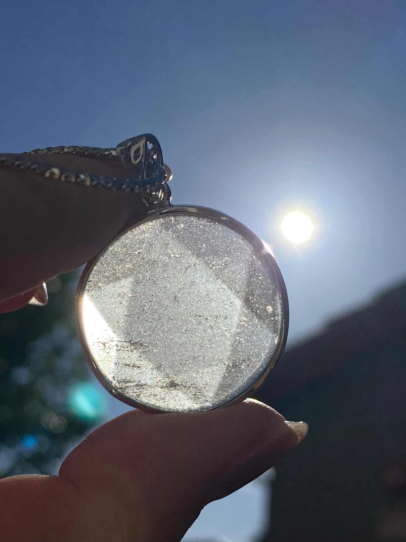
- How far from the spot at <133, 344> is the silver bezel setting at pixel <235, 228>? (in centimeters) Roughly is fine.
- 2cm
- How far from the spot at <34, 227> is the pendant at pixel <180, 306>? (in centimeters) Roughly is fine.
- 2cm
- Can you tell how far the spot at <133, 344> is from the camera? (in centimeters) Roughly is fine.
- 6cm
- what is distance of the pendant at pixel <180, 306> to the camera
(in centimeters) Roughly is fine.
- 6cm
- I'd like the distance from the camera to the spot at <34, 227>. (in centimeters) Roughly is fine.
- 5cm
